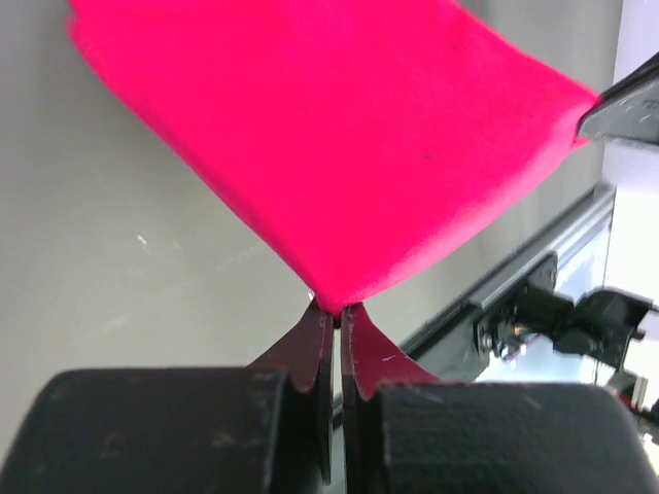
Operator: Estimate the distance between the camera and the point at (x=188, y=53). Use centimeters. Digits only.
Robot: 18.9
Operator: How far is the point at (x=441, y=150) from me, looking through this camera in centimeters? Digits only.
Robot: 18.2
Operator: what is distance between the point at (x=188, y=53) and the point at (x=531, y=102)
Use centimeters. Digits only.
Robot: 17.7
Operator: Which is closer to where the photo was taken from, the point at (x=138, y=165) or the point at (x=522, y=320)?
Robot: point at (x=138, y=165)
Operator: So how far away from us is the point at (x=546, y=128) in this picture in centimeters? Digits only.
Robot: 20.9
Operator: Where along the depth axis is the point at (x=531, y=102), counting from the camera in centimeters? Digits only.
Robot: 21.3
